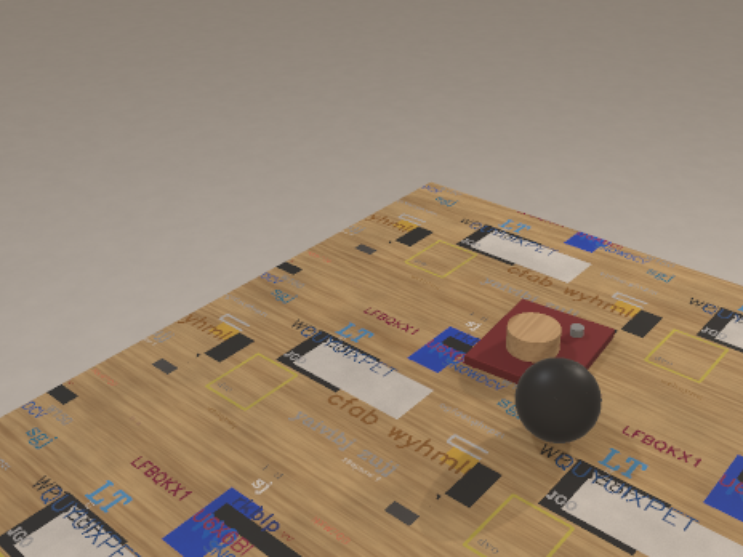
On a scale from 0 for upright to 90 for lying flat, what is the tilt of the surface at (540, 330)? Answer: 90 degrees.
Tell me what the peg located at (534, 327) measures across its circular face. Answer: 4 centimeters.
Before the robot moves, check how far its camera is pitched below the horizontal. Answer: 31 degrees.
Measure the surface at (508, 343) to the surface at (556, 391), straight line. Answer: 11 centimeters.
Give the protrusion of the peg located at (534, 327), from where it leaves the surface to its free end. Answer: 2 centimeters.
